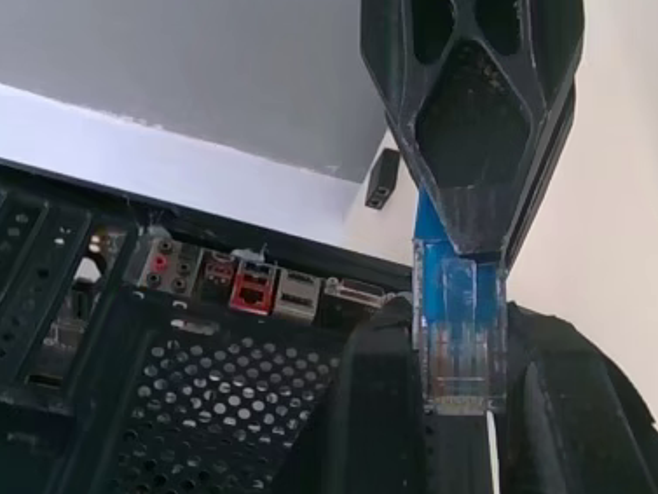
Q1. Estimate depth: the plug near x=454, y=337. It may not be in the frame, in which case answer not visible.
A1. approx. 84 mm

Q2. What's the range from the camera to point x=329, y=283?
A2. approx. 348 mm

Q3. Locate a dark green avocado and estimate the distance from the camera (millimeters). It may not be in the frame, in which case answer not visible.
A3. not visible

